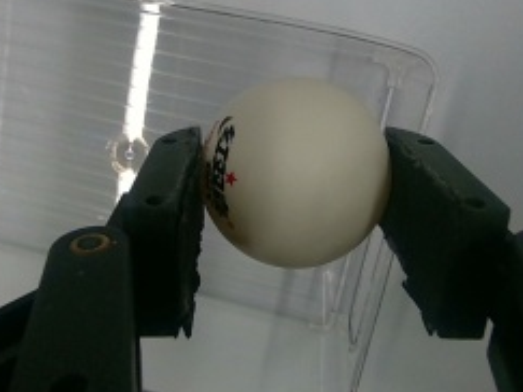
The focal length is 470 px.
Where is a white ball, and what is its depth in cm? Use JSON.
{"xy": [298, 171], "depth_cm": 7.6}
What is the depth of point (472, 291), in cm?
6.5
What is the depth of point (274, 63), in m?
0.234
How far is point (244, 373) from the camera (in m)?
0.270
